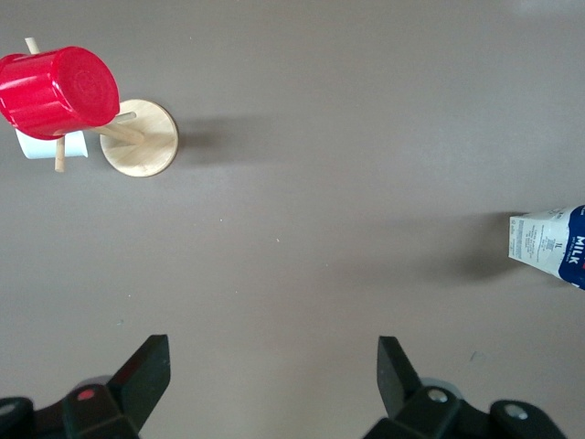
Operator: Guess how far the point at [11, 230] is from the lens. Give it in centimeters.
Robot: 59.8 cm
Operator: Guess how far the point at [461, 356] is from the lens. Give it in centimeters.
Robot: 62.5 cm
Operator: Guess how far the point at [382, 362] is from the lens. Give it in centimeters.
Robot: 14.1 cm
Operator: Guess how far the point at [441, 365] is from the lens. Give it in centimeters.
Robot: 62.7 cm
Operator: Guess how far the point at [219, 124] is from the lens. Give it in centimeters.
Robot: 58.3 cm
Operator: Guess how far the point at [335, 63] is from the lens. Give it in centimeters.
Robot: 57.5 cm
